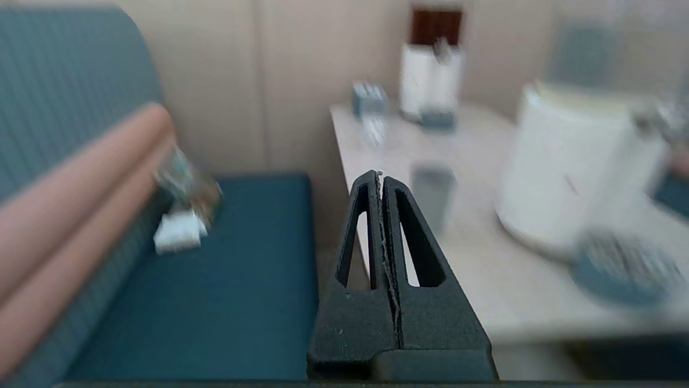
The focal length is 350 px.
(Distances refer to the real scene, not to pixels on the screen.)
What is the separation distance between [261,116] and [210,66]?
0.283 meters

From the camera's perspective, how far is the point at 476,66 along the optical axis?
1554 millimetres

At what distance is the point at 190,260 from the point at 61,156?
431mm

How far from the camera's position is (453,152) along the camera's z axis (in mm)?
1024

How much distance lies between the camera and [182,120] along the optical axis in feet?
4.941

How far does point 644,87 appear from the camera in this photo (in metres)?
0.462

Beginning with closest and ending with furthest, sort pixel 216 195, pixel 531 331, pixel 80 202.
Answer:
pixel 531 331 → pixel 80 202 → pixel 216 195

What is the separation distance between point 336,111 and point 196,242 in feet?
2.445

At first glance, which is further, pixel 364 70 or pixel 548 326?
pixel 364 70

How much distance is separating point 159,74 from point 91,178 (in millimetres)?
756

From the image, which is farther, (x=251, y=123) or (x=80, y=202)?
(x=251, y=123)

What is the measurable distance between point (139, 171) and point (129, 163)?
0.192 feet

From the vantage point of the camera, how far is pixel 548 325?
45.6 cm

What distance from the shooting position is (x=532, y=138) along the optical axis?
56.0 cm

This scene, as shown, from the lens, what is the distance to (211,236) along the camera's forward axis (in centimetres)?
115.8

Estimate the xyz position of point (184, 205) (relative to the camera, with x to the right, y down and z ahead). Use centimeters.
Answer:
(-57.8, 2.9, 125.5)

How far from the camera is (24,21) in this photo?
0.743 meters

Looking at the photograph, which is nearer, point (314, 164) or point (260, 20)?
point (260, 20)

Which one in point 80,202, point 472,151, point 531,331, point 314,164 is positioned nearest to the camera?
point 531,331

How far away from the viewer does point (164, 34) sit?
132.6cm

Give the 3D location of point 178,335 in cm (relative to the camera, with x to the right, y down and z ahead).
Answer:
(-38.8, 32.1, 80.5)

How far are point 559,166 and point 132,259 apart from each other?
1.102m

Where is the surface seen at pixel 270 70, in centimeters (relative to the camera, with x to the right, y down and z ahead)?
(-31.2, -52.7, 145.2)
